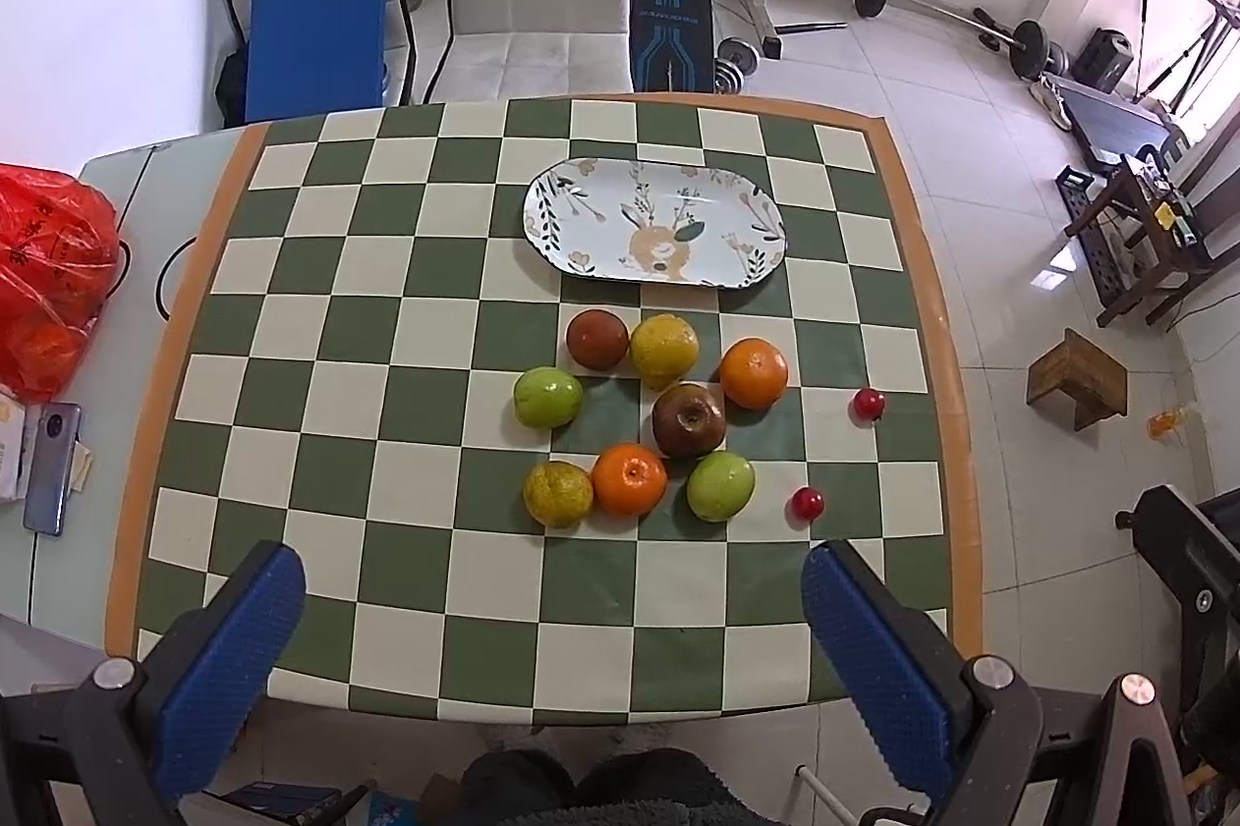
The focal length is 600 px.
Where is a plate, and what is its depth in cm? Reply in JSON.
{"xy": [598, 216], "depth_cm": 63.8}
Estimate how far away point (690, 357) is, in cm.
53.2
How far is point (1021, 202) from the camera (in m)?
1.624
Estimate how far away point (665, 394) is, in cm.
52.4
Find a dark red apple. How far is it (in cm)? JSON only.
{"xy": [686, 415], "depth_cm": 50.0}
